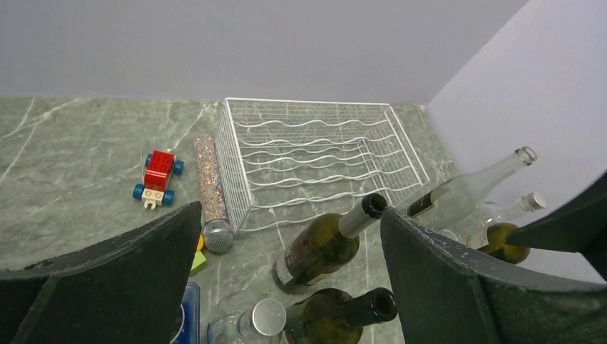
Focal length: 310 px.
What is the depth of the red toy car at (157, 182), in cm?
51.7
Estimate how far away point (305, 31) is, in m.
0.63
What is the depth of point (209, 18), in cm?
54.2
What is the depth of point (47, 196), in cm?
48.4
